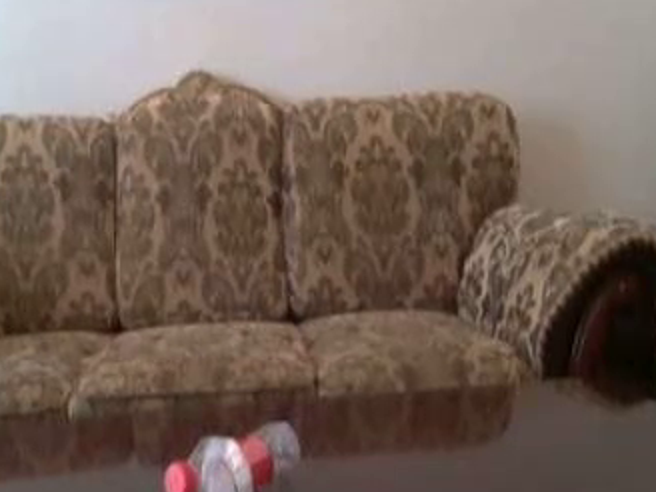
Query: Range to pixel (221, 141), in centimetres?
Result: Approximately 202.2 cm.
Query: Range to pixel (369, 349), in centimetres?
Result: Approximately 155.6 cm.
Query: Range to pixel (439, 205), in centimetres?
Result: Approximately 205.2 cm.
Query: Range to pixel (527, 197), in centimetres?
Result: Approximately 243.6 cm.
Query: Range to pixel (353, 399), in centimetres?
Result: Approximately 105.2 cm.
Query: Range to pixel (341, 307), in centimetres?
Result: Approximately 198.7 cm.
